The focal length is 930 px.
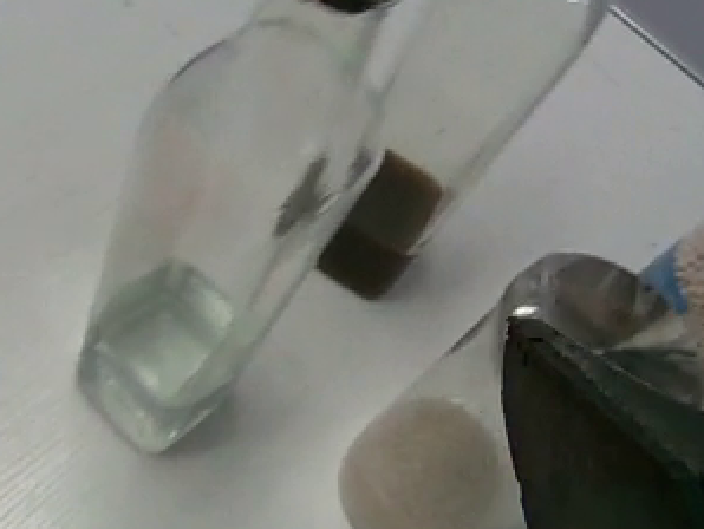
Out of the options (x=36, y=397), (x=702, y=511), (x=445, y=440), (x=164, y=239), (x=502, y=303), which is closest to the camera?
(x=702, y=511)

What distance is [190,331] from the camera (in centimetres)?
29.8

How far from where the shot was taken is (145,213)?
0.856ft

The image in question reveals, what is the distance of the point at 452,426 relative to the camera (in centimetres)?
31.6

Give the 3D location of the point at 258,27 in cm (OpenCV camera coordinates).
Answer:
(-2.2, -5.5, 21.1)

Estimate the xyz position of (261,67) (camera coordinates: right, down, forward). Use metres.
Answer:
(-0.022, -0.046, 0.216)

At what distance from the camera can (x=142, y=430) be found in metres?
0.37

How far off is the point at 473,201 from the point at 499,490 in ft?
0.72

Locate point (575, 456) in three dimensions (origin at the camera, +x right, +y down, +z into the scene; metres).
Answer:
(0.027, 0.023, 0.116)

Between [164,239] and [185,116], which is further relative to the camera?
[164,239]

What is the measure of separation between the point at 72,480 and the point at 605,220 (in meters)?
0.33

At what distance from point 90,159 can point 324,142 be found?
9.32 inches

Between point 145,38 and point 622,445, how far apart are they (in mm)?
429

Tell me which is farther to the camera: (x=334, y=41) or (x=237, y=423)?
(x=237, y=423)

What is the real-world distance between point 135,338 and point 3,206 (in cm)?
13.3

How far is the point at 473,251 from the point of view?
489 millimetres

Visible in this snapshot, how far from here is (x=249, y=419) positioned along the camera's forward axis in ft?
1.31

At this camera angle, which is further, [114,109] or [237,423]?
[114,109]

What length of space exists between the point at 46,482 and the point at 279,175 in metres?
0.19

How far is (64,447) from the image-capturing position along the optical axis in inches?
14.35

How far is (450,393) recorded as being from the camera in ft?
1.05

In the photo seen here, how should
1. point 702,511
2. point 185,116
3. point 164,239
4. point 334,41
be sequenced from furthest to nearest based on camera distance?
point 164,239, point 185,116, point 334,41, point 702,511

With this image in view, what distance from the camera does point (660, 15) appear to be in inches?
27.18
